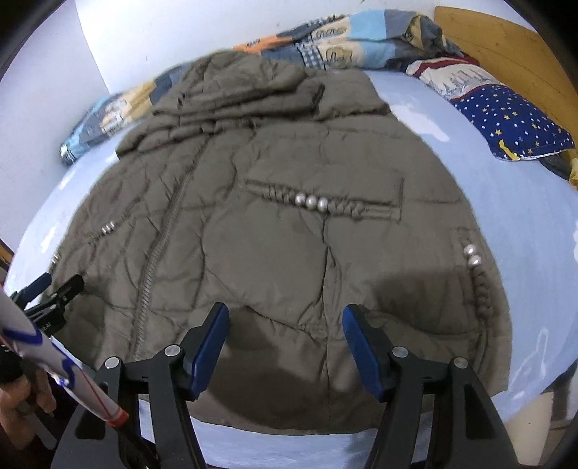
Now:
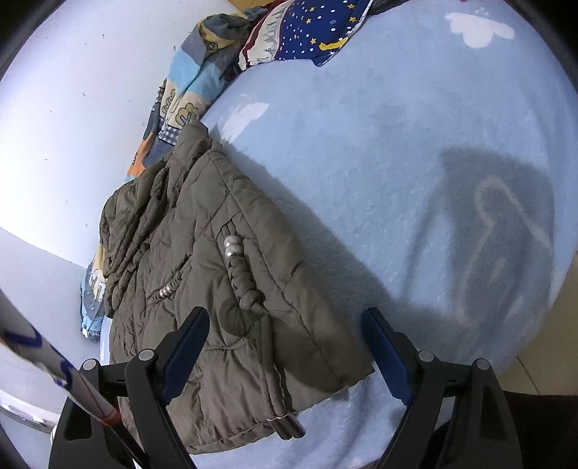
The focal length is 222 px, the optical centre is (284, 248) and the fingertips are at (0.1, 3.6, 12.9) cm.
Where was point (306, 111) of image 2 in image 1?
[489, 189]
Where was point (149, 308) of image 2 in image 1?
[247, 197]
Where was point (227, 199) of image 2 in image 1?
[461, 205]
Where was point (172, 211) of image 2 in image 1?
[320, 125]
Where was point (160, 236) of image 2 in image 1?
[300, 136]
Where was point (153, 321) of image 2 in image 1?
[254, 219]
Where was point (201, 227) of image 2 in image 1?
[418, 196]
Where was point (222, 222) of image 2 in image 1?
[458, 221]
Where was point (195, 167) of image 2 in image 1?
[386, 123]
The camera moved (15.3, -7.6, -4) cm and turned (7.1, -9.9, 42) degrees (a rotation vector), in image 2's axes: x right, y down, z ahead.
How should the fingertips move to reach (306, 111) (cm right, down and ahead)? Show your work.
In image 1: (489, 189)
Lens distortion: too large to triangulate
Depth by eye ≈ 21.0 cm
Right of the camera ≈ 2.4 cm
Down from the camera ≈ -15.2 cm
From the fingertips = (right, down, depth) - fingertips = (2.4, -15.2, 21.0) - (0.1, 3.6, 12.9) = (2.3, -18.8, 8.1) cm
Is that point where the fingertips would close? no
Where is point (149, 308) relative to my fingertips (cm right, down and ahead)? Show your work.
In image 1: (247, 197)
Lens distortion: too large to triangulate
Depth by eye ≈ 23.0 cm
Right of the camera ≈ -16.7 cm
Down from the camera ≈ 7.4 cm
From the fingertips = (right, down, depth) - fingertips = (-16.7, 7.4, 23.0) - (0.1, 3.6, 12.9) = (-16.8, 3.8, 10.1) cm
Is that point where the fingertips would close? no
